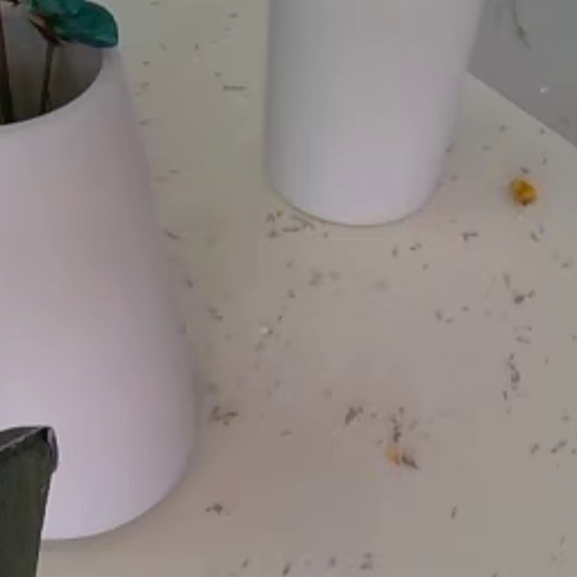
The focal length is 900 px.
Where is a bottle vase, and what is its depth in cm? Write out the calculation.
Pixel: (364, 35)
Edge pixels: (268, 22), (477, 27)
Apparent size = √((477 - 268)² + (27 - 22)²) = 209 px
Actual size ≈ 7.8 cm
Depth = focal length × actual size / apparent size = 900 × 7.8 / 209 = 33.6 cm
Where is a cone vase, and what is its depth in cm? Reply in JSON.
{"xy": [30, 294], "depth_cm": 21.2}
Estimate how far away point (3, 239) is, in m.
0.200
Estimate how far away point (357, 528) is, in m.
0.295
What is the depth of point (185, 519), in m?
0.293
